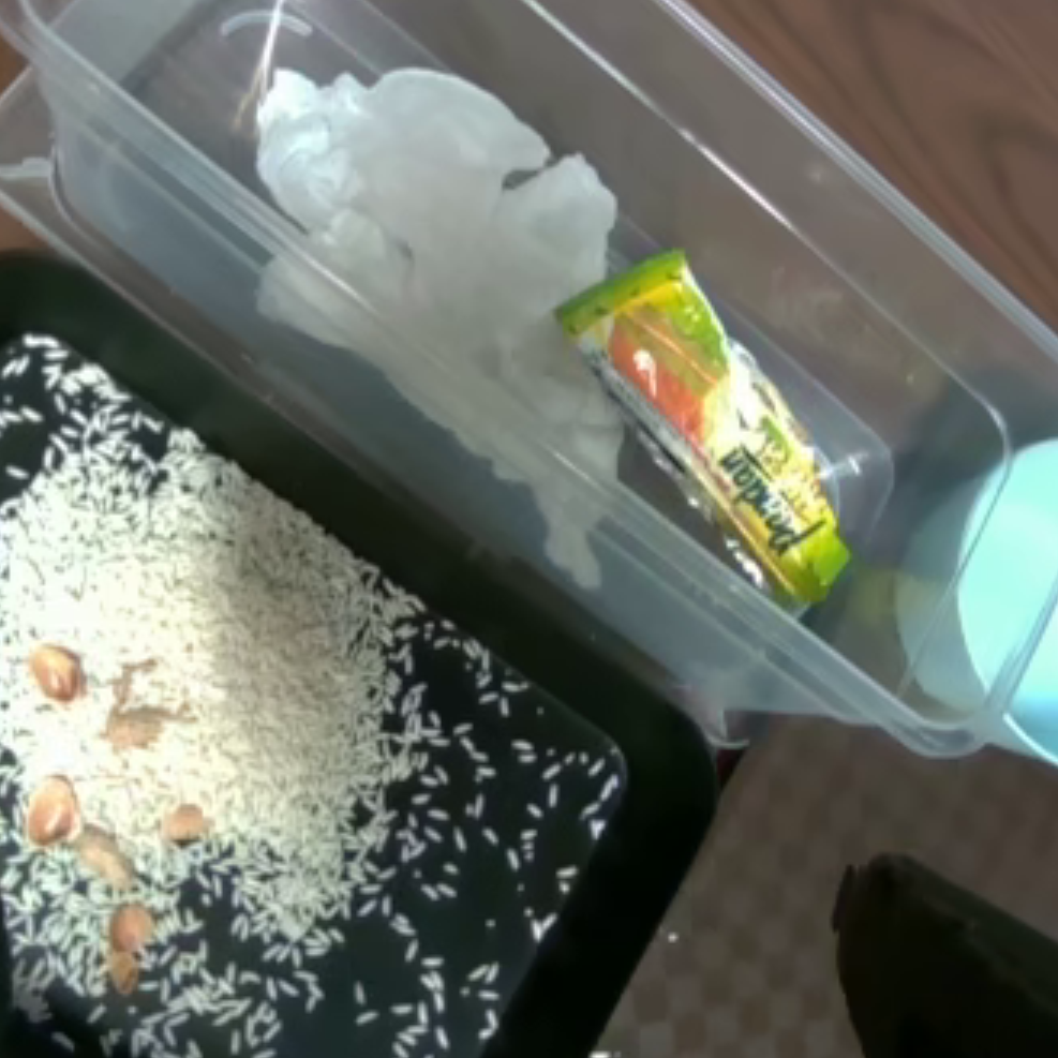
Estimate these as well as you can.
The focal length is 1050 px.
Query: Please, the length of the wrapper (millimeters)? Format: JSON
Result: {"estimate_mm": 133}
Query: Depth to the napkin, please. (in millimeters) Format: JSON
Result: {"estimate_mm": 336}
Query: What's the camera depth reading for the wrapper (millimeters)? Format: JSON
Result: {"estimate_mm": 365}
